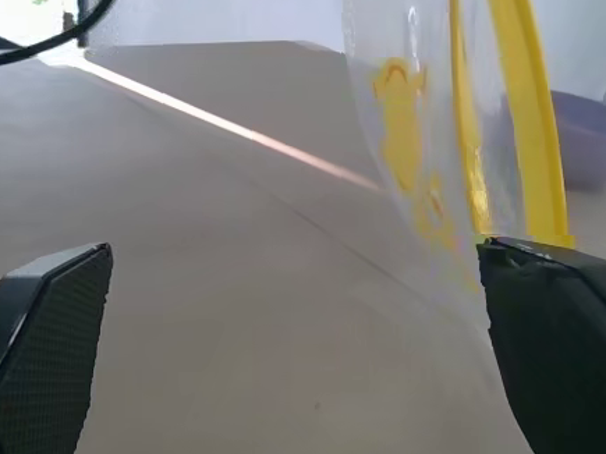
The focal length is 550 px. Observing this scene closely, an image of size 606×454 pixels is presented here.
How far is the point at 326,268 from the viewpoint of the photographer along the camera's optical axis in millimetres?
305

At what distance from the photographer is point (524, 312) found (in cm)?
8.9

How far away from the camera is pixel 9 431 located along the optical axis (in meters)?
0.060

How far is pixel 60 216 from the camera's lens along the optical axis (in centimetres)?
29.8

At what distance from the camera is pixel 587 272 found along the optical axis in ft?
0.260

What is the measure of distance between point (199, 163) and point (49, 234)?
142mm

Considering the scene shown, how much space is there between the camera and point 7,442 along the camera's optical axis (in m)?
0.060

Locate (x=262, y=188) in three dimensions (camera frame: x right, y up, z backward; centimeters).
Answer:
(-2.8, 2.7, -37.9)

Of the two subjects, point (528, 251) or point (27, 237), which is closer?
point (528, 251)

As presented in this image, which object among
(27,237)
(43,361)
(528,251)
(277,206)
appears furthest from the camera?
(277,206)

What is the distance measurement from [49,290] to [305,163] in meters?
0.368

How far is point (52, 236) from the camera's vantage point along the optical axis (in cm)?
28.0

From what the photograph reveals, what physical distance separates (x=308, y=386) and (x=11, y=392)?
173 mm

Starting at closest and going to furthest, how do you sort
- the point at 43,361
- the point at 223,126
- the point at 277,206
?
the point at 43,361 → the point at 277,206 → the point at 223,126

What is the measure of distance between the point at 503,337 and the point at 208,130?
394 millimetres

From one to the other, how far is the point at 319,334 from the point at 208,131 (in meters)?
0.256

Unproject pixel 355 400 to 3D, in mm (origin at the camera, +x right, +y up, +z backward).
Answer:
(21, -69, -223)

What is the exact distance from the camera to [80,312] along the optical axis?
0.277 feet

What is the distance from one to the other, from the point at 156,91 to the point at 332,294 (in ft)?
1.094

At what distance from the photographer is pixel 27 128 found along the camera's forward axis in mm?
393

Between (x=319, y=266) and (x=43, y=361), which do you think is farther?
(x=319, y=266)

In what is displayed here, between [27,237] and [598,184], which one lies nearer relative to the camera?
[27,237]

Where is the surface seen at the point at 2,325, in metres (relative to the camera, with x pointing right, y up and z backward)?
(-0.038, -0.012, -0.065)
